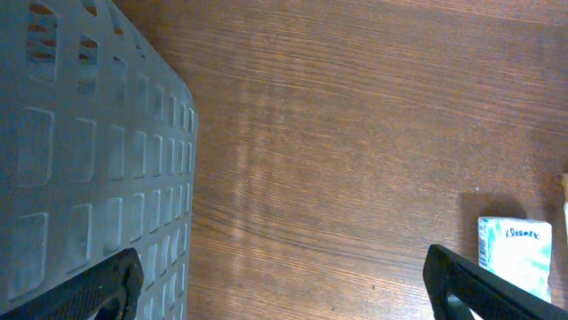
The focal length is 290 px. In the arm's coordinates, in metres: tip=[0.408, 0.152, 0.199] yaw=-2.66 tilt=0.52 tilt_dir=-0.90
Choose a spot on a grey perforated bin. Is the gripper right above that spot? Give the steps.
Grey perforated bin: at (99, 118)
Spot straight below the gripper: (305, 203)
Offset right in the picture ≈ -0.085 m
Offset up in the picture ≈ 0.053 m
Picture right, in the arm's axes = (cos(yaw), sin(yaw)) = (cos(-2.66), sin(-2.66)) = (-0.886, -0.463)
Picture up, in the arm's axes = (-sin(yaw), cos(yaw)) = (0.463, -0.886)
Move = offset right · picture right + offset up · picture up = -0.085 · (-0.886, -0.463) + 0.053 · (0.463, -0.886) = (0.100, -0.008) m
Target = tip + move = (0.408, 0.152) + (0.100, -0.008) = (0.508, 0.144) m
Length of the move = √(0.100² + (-0.008)²) = 0.100 m
Lined up (within 0.02 m)? 0.100 ≥ 0.02, so no
